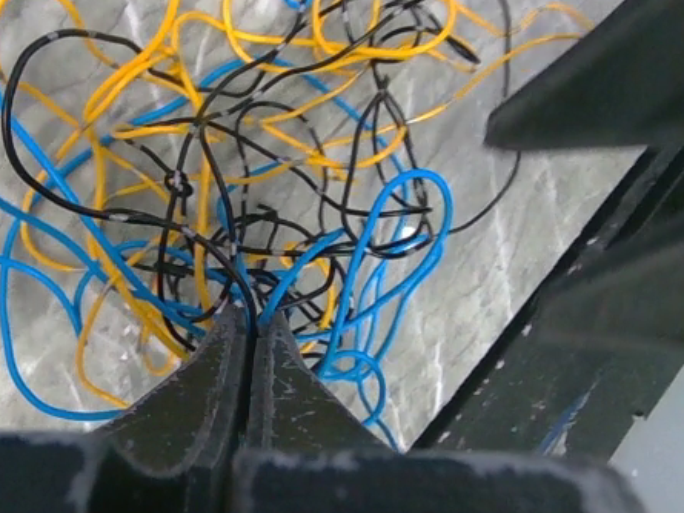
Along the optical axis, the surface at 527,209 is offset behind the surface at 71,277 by 0.11 m.
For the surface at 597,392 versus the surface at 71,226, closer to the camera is the surface at 71,226.
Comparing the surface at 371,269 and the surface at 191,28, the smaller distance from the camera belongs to the surface at 191,28.
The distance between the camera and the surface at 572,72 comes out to 0.18 m.
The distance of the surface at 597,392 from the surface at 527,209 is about 0.11 m.
